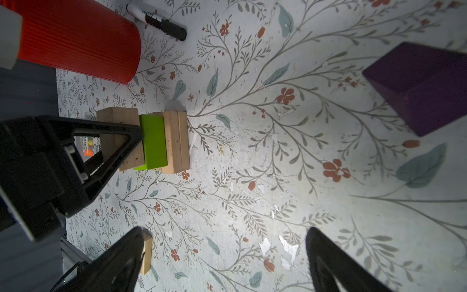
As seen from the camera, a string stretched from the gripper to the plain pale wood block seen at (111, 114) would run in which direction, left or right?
left
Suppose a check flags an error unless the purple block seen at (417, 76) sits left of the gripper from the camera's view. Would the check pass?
no
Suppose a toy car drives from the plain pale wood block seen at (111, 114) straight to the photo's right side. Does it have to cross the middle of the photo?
yes
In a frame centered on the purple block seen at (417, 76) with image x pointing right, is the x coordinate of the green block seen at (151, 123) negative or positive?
negative
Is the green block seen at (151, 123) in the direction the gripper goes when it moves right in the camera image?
no
